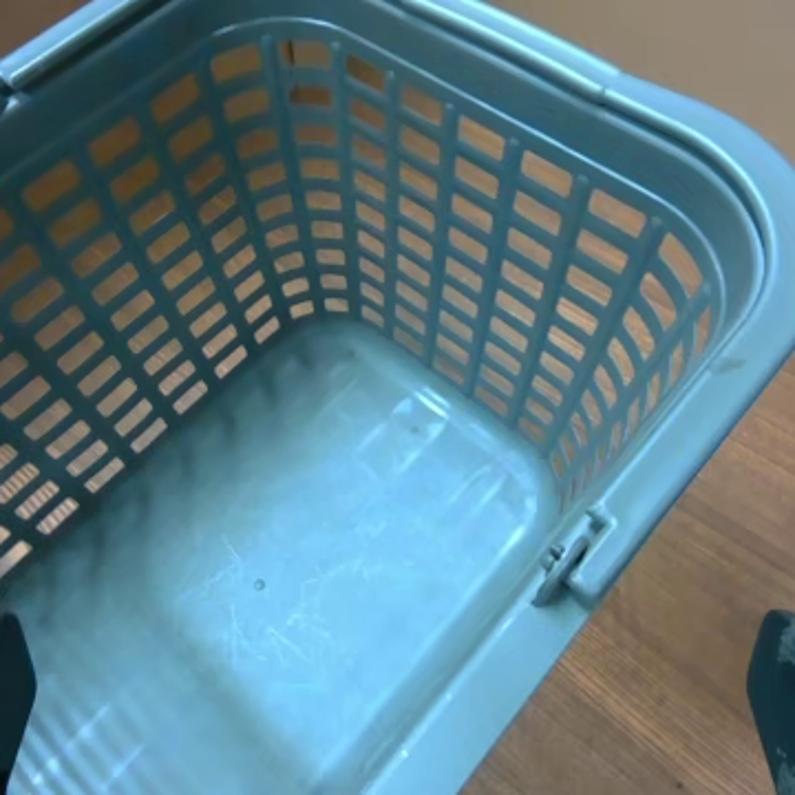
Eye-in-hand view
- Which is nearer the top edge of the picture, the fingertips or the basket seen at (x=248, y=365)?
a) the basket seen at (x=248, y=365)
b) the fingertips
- a
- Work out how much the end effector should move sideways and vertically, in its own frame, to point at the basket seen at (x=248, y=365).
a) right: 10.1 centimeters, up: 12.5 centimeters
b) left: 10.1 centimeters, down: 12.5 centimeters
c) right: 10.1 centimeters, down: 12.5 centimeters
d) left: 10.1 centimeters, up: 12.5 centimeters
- b
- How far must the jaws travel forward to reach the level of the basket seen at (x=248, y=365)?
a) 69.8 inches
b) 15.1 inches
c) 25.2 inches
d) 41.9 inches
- b
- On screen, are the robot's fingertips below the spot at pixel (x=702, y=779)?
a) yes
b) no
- b
